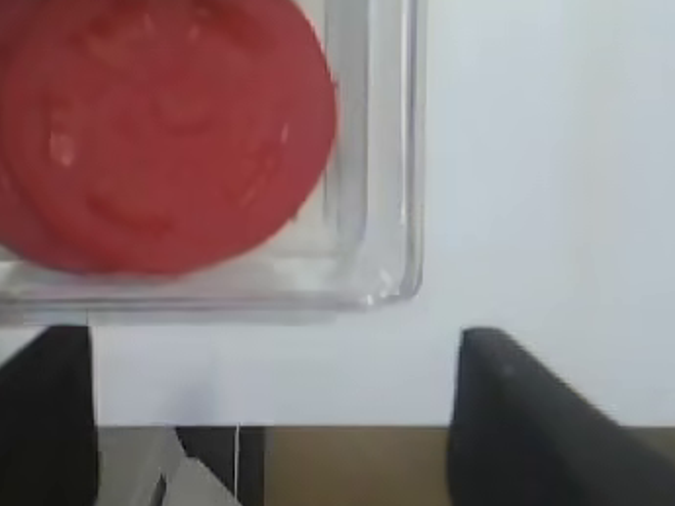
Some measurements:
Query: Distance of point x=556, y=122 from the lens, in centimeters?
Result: Relative to the camera, point x=556, y=122 sits at a depth of 26.6 centimeters.
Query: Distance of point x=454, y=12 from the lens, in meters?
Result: From where the picture was taken, point x=454, y=12 is about 0.259 meters away.
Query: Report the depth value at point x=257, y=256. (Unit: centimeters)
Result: Point x=257, y=256 lies at roughly 26.2 centimeters from the camera.
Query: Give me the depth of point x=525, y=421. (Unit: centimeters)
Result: Point x=525, y=421 sits 9.5 centimeters from the camera.
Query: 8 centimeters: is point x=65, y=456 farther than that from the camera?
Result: yes
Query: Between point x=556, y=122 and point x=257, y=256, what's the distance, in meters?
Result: Between point x=556, y=122 and point x=257, y=256, the distance is 0.090 meters.
